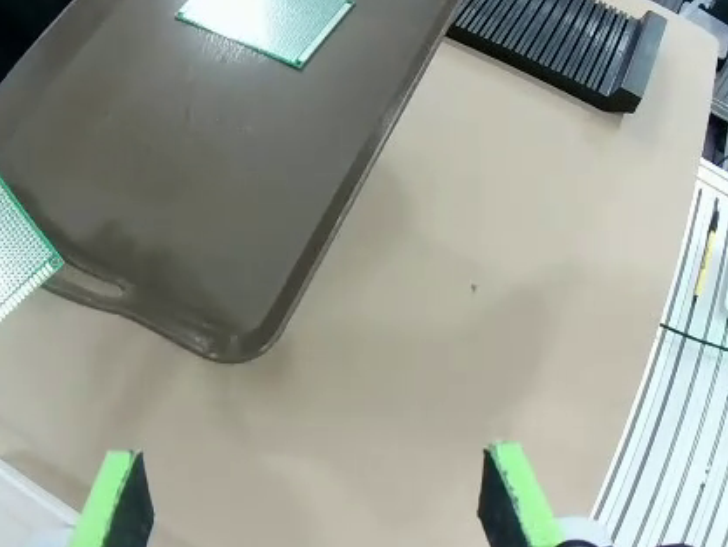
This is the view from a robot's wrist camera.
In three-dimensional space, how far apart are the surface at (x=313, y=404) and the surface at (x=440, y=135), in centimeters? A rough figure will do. 32cm
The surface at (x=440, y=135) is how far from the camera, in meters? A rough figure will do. 0.67m
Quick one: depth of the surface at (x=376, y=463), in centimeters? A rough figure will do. 51cm
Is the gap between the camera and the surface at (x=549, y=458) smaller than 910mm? yes
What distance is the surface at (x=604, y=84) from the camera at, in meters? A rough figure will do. 0.69m
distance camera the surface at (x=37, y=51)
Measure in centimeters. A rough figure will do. 41cm
